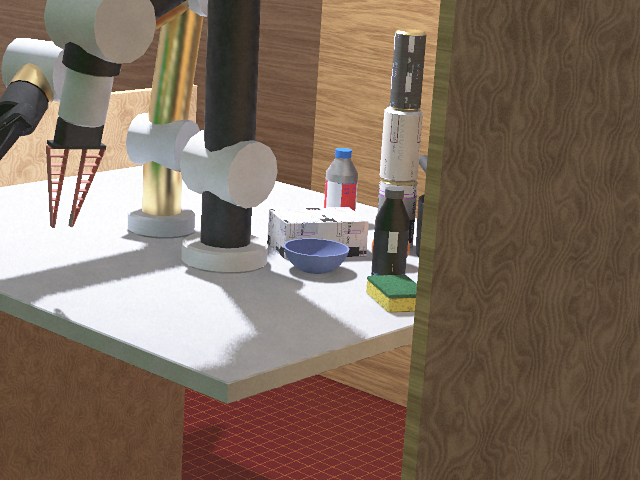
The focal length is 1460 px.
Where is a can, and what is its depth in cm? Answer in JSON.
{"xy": [407, 70], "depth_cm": 244.6}
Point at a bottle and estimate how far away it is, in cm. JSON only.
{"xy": [391, 235], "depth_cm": 228.1}
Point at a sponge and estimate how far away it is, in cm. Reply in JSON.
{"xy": [393, 292], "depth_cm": 219.0}
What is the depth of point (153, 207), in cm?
251.9
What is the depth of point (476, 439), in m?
1.74
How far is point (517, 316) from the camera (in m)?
1.75
